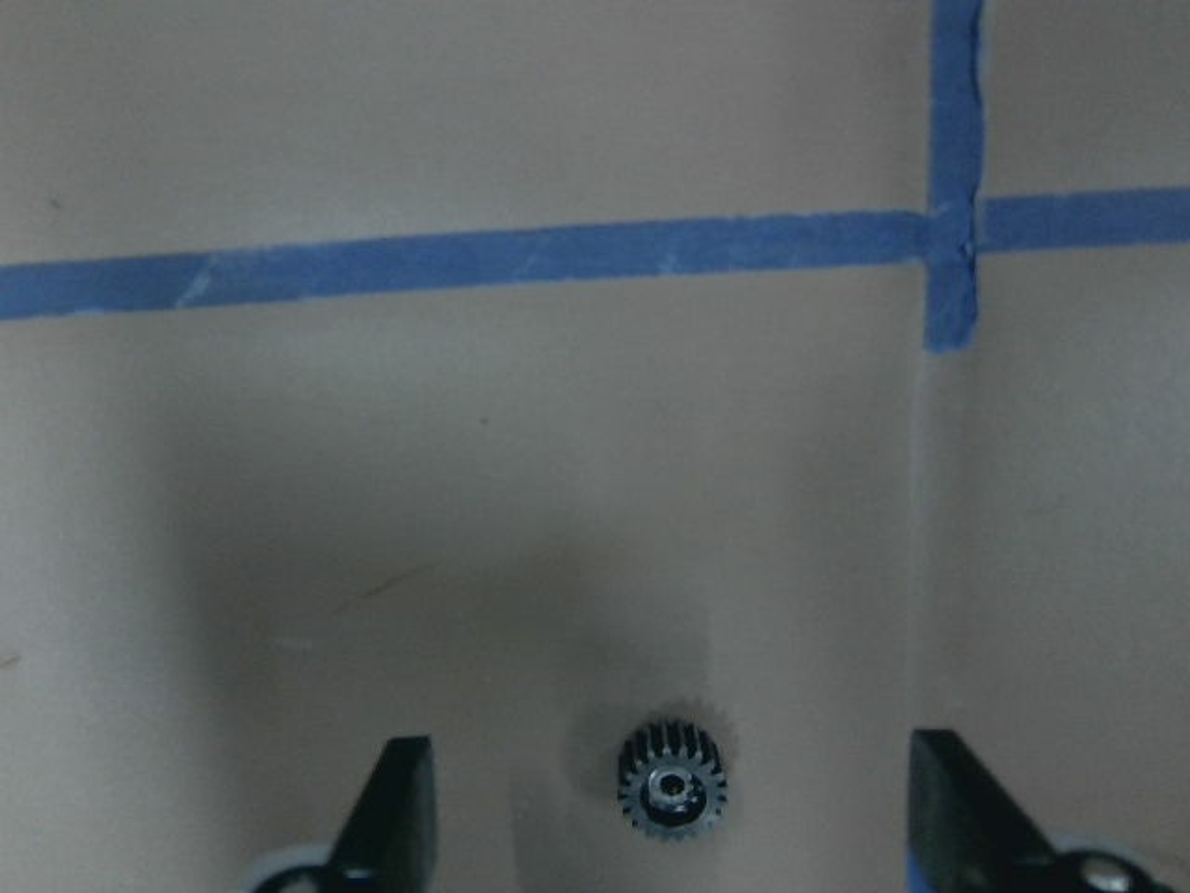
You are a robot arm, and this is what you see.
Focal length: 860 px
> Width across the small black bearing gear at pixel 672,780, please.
It measures about 2 centimeters.
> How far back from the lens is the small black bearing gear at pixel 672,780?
18 centimeters, roughly.
